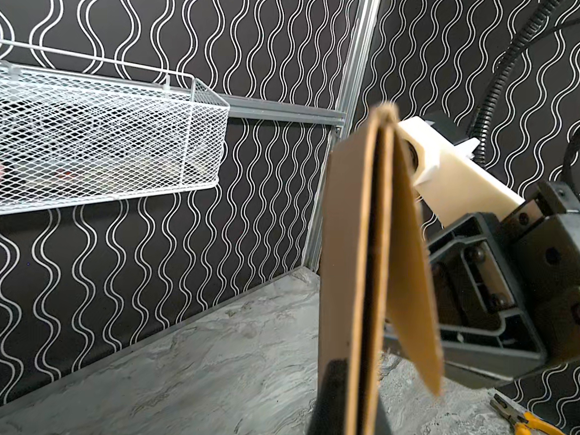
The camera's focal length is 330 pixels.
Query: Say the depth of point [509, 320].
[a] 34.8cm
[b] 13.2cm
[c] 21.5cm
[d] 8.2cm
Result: b
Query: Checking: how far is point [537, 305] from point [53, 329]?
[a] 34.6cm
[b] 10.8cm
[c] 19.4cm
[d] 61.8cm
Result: d
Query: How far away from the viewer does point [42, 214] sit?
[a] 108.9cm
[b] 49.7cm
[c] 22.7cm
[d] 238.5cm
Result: b
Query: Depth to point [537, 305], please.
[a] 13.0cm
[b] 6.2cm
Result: a
